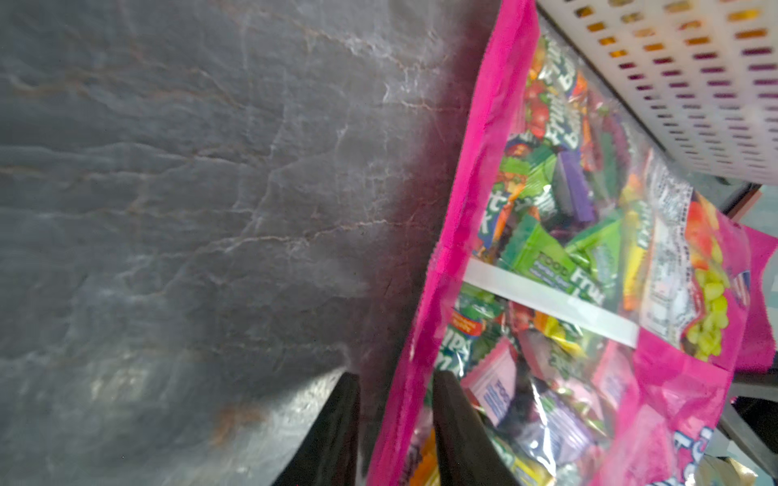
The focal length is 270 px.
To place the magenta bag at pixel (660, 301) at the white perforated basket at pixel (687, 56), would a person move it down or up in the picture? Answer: up
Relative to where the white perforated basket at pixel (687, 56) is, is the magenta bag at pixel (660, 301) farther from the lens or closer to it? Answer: farther
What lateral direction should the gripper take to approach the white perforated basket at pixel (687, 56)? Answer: right
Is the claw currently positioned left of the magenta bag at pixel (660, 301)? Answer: yep
